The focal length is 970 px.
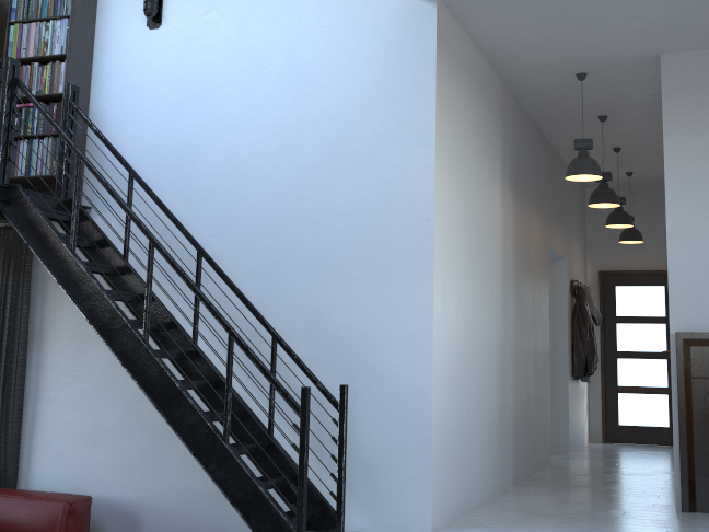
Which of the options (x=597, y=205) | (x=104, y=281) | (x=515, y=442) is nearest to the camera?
(x=104, y=281)

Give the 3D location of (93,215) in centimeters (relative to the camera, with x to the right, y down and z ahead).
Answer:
(-184, -36, 689)

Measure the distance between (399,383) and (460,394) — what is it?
0.69m

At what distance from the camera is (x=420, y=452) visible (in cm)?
589

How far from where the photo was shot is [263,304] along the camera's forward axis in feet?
20.8

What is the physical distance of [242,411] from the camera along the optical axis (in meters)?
6.00

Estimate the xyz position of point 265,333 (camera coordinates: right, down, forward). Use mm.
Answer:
(-573, 429, 6323)

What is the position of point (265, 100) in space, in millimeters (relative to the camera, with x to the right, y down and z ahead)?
(-603, -1119, 6494)

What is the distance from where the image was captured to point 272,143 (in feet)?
21.1

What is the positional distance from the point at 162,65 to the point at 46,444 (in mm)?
2741

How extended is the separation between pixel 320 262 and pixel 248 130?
1.05 m

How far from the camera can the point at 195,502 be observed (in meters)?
6.38

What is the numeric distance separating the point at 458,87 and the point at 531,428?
141 inches

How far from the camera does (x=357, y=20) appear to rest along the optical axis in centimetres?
631

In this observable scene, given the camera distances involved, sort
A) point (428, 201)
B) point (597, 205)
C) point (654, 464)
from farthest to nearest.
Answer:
point (654, 464) → point (597, 205) → point (428, 201)

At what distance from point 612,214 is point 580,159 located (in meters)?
2.89

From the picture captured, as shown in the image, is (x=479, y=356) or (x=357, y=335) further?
(x=479, y=356)

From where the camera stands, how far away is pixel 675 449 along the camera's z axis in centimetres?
690

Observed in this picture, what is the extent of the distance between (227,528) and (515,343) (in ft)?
10.2

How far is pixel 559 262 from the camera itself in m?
11.2

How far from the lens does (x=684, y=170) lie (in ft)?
23.1

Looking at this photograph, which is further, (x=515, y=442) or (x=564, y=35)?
(x=515, y=442)
